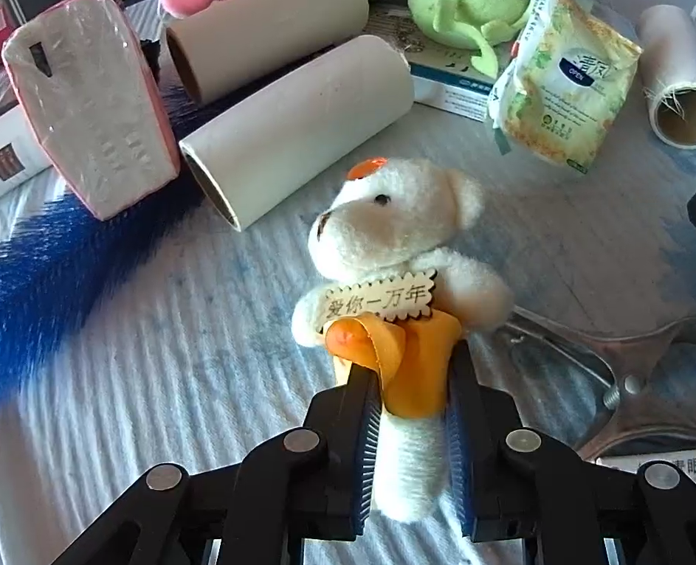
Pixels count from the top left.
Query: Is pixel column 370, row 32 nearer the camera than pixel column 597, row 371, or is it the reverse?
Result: Pixel column 597, row 371.
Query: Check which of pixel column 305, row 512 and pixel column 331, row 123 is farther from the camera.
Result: Pixel column 331, row 123.
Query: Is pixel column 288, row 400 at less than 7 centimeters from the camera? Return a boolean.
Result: False
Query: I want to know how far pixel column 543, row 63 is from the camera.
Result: About 15.3 centimeters.
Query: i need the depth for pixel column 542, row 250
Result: About 17.3 centimeters.
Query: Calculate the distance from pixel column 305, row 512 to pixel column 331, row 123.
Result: About 15.2 centimeters.
